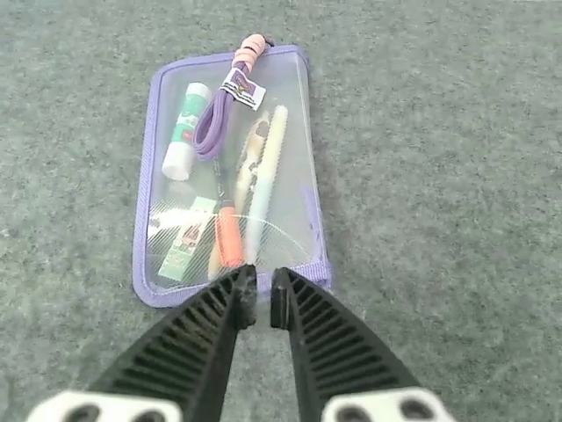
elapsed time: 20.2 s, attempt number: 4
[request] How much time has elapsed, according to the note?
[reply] 20.2 s
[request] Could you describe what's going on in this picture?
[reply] A clear pouch with purple edging lies on a mottled grey-green surface, holding several pens or markers, a white and green tube and a small pale green item. A purple strap with a white tag rests at its top. The dark, ridged fingers of a gripper reach in from the bottom of the view.
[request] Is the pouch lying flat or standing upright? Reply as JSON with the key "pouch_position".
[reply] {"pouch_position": "lying flat"}
[request] Between the pouch located at column 298, row 168 and the purple strap located at column 218, row 119, what's the distance in centimetres? A rough figure will do. Say it as you would aloud.
[reply] Seven centimetres.
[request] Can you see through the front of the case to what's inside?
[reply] Yes, it's see-through.
